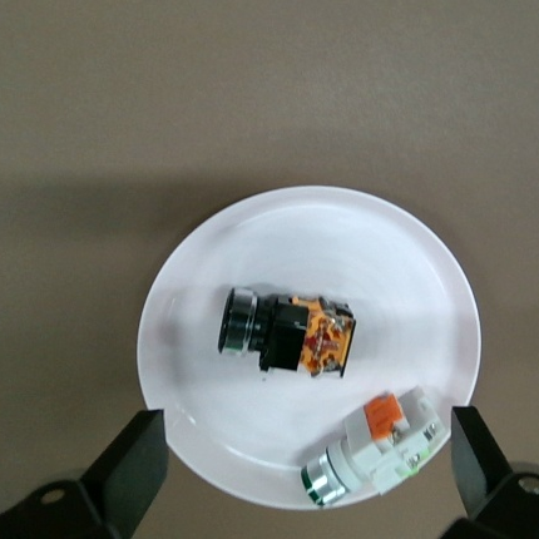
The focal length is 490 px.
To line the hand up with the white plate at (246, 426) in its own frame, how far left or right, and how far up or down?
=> left 1.7 inches; down 2.4 inches
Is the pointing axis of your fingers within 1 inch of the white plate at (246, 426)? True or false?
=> false
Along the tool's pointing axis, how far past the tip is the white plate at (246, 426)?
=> 4.3 inches
